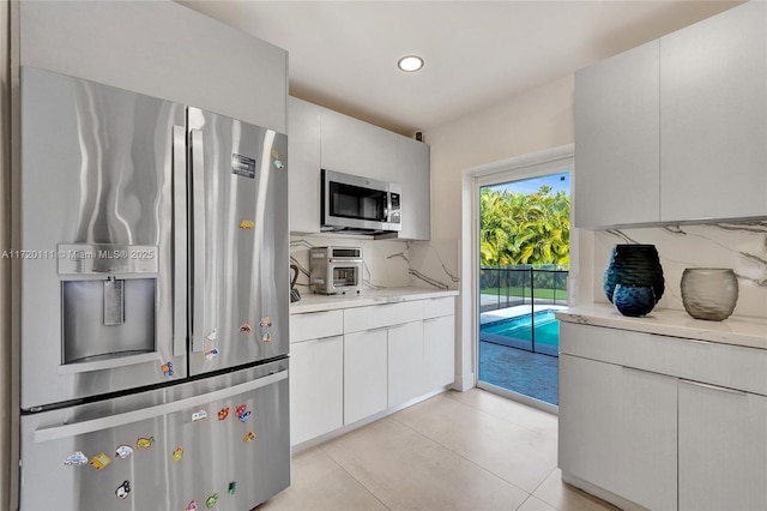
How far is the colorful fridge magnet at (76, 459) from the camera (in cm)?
112.7
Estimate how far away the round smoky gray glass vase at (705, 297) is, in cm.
154.0
